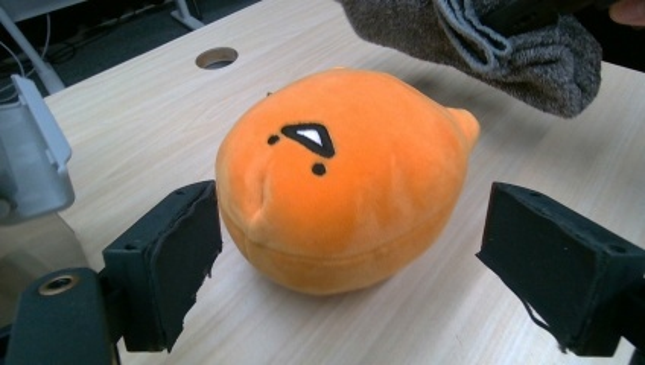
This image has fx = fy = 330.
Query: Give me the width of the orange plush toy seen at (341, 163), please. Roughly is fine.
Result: 12 cm
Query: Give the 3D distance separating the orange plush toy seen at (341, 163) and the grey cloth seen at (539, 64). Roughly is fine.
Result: 16 cm
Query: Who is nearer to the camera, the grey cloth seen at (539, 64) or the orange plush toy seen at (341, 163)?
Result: The orange plush toy
